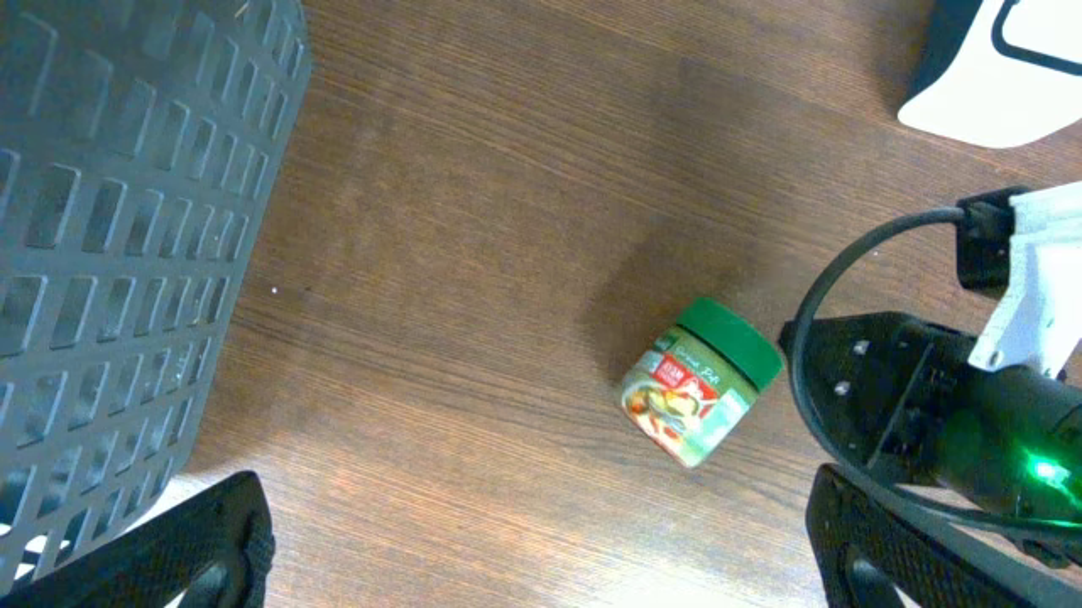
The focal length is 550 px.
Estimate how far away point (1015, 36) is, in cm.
30.6
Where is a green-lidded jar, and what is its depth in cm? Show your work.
Position in the image: (707, 369)
Edge pixels: (650, 435), (746, 323)
Size in the image = sqrt((746 - 650)**2 + (435 - 323)**2) = 148 px
Actual size ~ 8.3 cm
Distance from the camera = focal length * actual size / size in the image = 550 * 8.3 / 148 = 30.8 cm
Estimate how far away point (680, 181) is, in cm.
36.9
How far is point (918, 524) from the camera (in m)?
0.07
